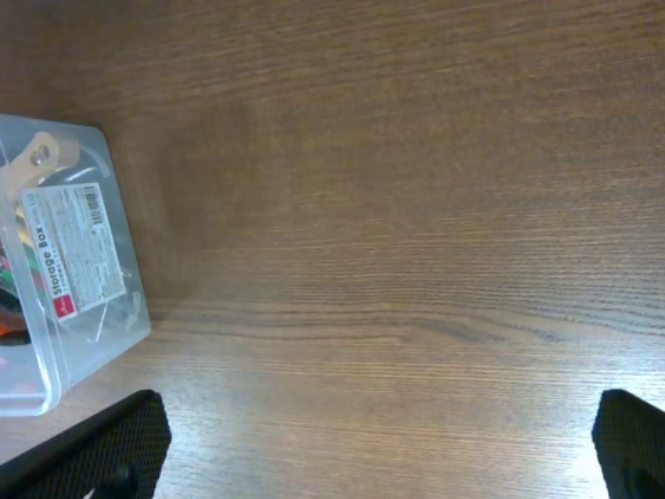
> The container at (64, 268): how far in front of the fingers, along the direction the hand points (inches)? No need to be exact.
7
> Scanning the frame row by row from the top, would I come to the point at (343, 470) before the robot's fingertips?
no
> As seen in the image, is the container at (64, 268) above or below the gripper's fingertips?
above
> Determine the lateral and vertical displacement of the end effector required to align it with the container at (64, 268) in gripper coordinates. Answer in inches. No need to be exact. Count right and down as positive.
[-8, 2]
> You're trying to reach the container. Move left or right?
left
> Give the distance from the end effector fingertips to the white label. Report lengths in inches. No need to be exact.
11
